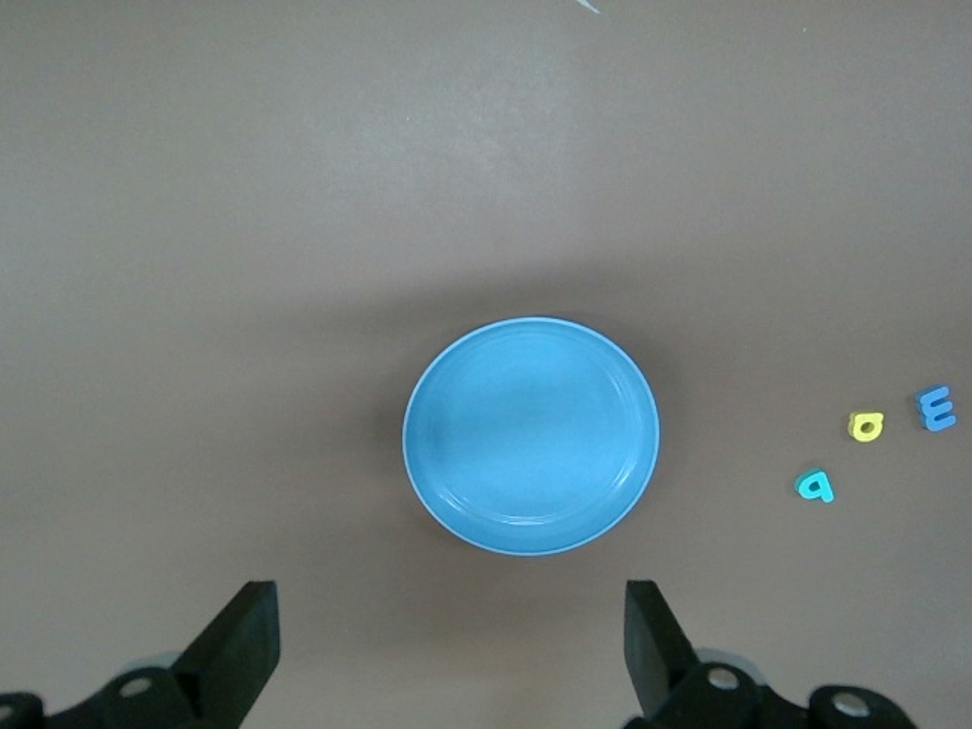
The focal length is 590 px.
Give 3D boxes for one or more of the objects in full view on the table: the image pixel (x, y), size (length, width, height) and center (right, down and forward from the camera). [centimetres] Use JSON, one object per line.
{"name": "blue plate", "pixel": [526, 436], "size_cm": [19.3, 18.7, 2.1], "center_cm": [3.4, 5.8, 46.6]}

